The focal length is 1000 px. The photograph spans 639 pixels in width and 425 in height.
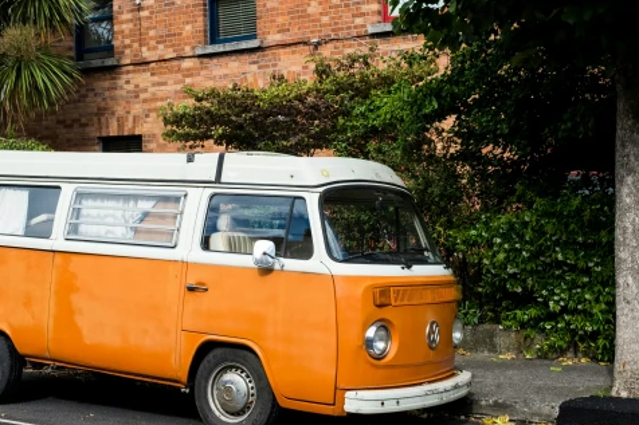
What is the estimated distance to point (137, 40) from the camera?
17.8m

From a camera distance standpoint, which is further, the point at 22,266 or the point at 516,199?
the point at 516,199

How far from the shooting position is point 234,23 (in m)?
17.0

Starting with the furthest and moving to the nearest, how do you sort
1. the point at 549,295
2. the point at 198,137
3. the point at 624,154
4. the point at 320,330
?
the point at 198,137
the point at 549,295
the point at 624,154
the point at 320,330

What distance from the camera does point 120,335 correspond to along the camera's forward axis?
26.0 feet

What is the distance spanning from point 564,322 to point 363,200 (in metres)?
3.40

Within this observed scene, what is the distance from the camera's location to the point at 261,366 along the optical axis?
7.32m

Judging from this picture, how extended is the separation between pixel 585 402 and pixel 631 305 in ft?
3.20

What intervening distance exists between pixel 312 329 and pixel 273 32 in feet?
32.8

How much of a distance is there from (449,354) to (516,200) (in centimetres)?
349

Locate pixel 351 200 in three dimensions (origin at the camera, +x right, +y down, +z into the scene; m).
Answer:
(0.24, -0.09, 7.67)

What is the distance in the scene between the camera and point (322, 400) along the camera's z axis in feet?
23.0

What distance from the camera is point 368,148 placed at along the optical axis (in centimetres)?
1218

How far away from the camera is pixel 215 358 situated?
750cm

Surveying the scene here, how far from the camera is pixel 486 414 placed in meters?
8.49

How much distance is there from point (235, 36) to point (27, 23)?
3.41m

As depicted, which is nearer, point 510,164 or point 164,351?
point 164,351

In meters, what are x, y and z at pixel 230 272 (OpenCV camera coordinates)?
(-0.67, 0.45, 7.48)

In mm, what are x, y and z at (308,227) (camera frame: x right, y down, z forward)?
(-83, 107, 7296)

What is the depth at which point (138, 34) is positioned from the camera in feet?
58.4

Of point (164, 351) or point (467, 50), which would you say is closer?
point (164, 351)

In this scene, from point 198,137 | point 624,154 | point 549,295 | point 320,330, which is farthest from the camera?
point 198,137

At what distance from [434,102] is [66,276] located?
4794mm
